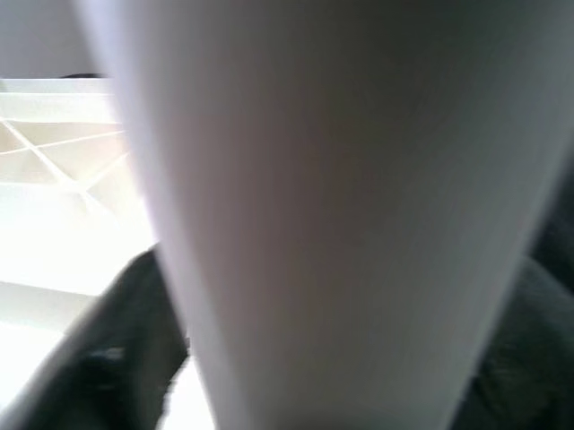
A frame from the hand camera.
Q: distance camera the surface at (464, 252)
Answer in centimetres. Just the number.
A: 5.3
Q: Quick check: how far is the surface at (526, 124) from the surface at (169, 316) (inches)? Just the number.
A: 2.5
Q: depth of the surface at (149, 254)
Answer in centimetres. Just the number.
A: 7.2
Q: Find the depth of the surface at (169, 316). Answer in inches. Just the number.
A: 2.6
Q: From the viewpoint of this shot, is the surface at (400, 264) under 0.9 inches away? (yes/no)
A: No
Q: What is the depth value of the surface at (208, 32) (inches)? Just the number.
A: 1.6
